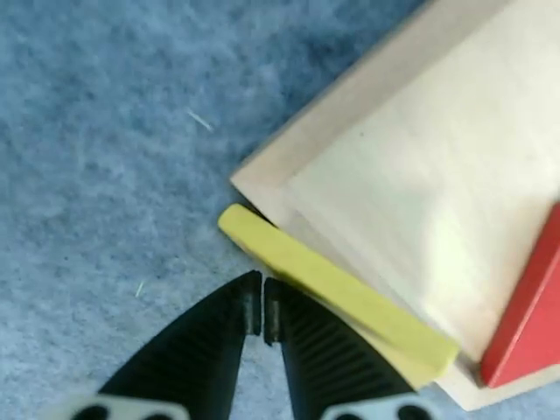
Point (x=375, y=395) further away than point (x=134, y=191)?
No
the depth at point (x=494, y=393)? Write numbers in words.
Thirteen centimetres
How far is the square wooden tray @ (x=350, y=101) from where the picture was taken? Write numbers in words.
Nine centimetres
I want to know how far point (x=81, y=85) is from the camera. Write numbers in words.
Ten centimetres
